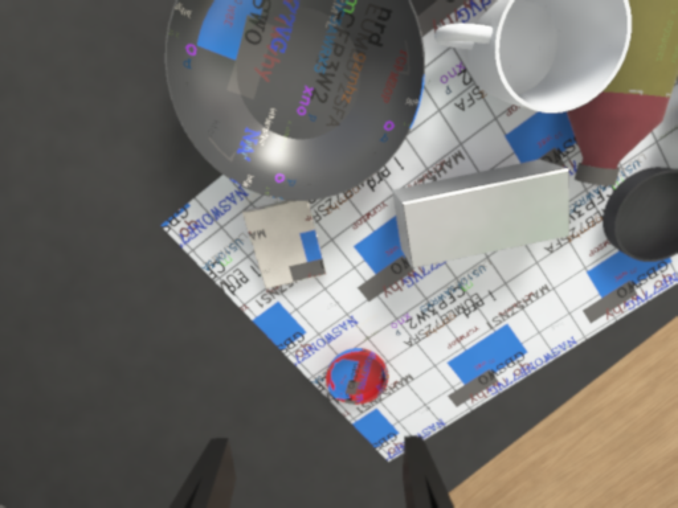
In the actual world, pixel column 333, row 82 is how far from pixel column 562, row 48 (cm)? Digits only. 18
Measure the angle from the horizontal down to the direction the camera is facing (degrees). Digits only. 69
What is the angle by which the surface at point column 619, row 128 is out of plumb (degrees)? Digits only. 54
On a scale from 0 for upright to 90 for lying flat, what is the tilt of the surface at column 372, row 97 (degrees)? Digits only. 56
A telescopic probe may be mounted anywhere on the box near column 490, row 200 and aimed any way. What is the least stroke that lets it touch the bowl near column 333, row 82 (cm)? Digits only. 3
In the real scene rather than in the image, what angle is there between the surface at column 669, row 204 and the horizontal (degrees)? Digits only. 0
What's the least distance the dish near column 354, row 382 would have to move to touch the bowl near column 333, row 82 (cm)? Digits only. 16
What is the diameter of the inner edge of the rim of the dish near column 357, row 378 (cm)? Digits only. 6
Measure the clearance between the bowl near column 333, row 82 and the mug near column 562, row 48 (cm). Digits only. 1
